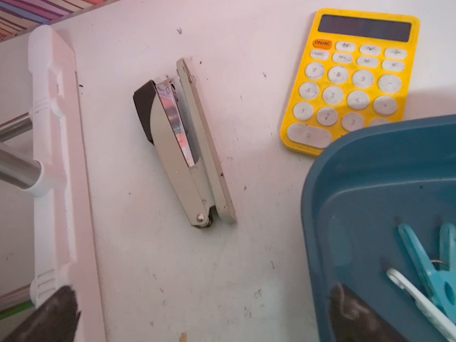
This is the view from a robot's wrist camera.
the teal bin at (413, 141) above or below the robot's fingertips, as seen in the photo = Above.
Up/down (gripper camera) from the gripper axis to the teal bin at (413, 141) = Up.
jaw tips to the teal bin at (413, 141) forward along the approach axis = 9.0 centimeters.
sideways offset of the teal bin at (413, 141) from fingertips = 13.0 centimeters to the right.
